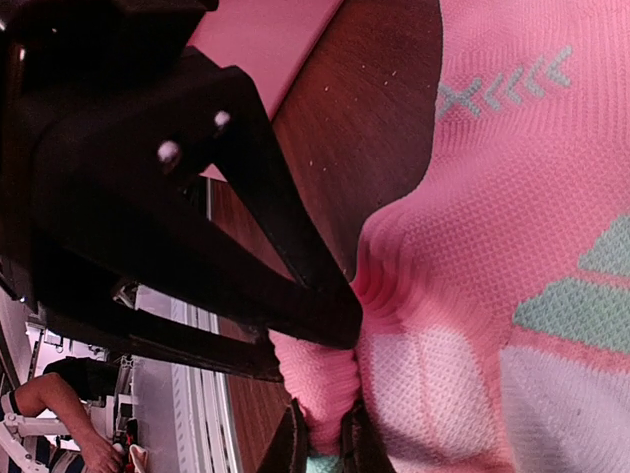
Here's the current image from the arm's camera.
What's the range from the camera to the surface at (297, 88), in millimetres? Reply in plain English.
The surface at (297, 88) lies at roughly 207 millimetres from the camera.
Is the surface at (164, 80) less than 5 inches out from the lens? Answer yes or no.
Yes
